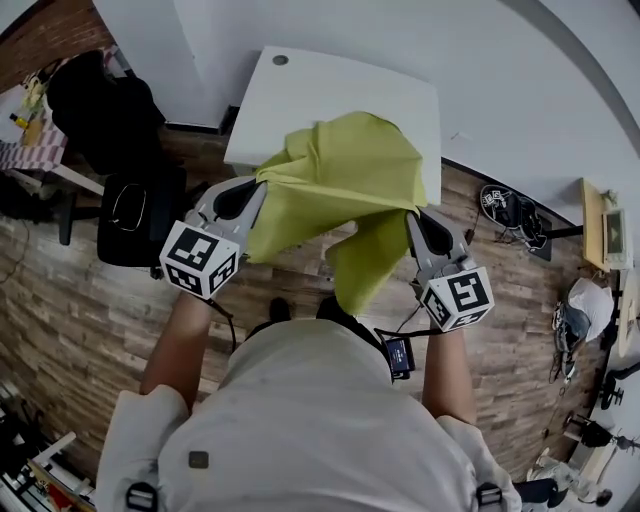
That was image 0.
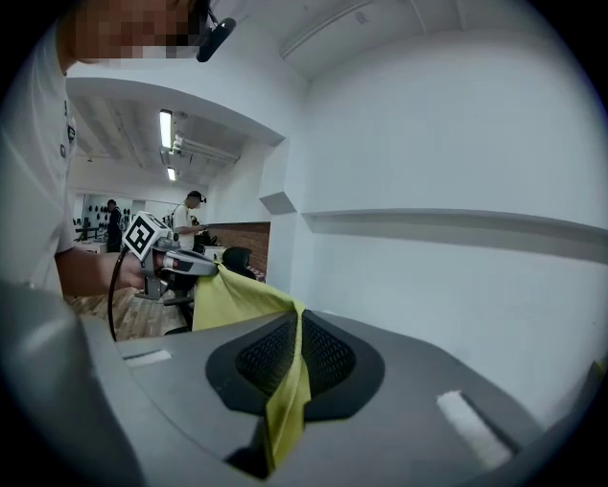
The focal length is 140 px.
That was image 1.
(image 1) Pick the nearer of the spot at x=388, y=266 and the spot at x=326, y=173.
The spot at x=388, y=266.
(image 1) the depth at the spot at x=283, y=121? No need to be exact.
105 cm.
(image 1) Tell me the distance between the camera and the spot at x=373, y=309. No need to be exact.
87 cm.
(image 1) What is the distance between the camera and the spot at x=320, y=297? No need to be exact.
119 cm.
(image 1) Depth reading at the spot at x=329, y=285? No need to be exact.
113 cm.
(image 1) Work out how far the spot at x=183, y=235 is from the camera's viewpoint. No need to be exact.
165 cm.
